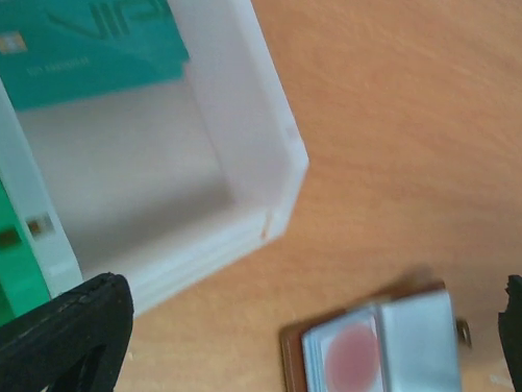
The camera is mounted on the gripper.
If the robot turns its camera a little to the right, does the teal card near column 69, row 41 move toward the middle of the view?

no

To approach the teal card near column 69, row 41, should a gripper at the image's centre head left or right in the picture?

left

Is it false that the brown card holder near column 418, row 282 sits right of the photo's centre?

no

